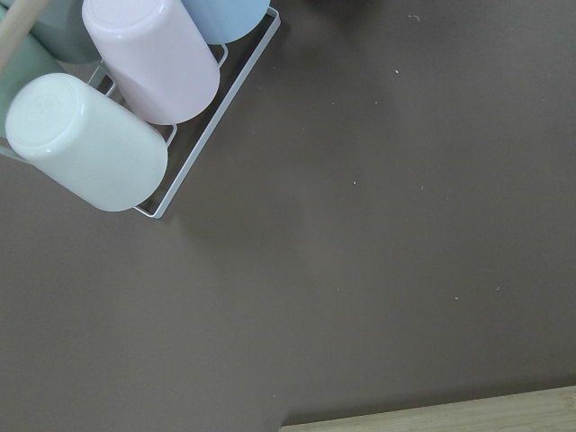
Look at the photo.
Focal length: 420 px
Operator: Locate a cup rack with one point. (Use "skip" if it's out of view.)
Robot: (200,144)
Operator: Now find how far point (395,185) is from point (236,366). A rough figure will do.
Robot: About 22 cm, straight-line.
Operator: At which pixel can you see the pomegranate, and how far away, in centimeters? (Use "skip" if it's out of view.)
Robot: skip
